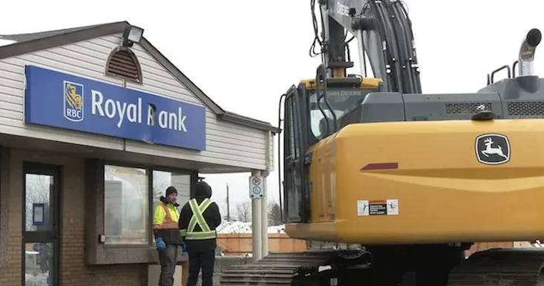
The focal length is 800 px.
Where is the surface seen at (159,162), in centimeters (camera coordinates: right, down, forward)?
(-209, 36, 1478)

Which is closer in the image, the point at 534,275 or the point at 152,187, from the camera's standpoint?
the point at 534,275

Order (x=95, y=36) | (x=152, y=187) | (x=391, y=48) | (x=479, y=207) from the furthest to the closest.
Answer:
(x=152, y=187), (x=95, y=36), (x=391, y=48), (x=479, y=207)

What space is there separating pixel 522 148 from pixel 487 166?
0.36 metres

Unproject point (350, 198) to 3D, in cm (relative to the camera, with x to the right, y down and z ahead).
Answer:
(73, 52, 762)

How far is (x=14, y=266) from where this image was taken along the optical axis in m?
12.3

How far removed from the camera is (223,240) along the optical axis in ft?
90.1

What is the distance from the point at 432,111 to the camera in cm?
817

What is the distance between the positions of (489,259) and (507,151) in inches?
52.7

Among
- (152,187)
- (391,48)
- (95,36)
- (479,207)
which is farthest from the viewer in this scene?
(152,187)

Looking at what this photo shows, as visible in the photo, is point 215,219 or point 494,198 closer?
point 494,198

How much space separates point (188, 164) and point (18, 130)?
4.98 meters

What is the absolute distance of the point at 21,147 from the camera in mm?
12416

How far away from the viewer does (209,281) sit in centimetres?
1120

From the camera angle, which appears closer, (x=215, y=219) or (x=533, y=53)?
(x=533, y=53)

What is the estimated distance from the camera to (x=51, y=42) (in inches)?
449

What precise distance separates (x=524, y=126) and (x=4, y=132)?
6451mm

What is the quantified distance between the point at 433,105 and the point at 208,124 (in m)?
7.08

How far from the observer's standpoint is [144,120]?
12877 millimetres

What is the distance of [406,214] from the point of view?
7.59m

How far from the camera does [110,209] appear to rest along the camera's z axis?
46.3 feet

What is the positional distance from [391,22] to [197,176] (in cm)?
707

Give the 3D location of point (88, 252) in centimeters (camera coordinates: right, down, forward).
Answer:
(-315, 188, 1354)
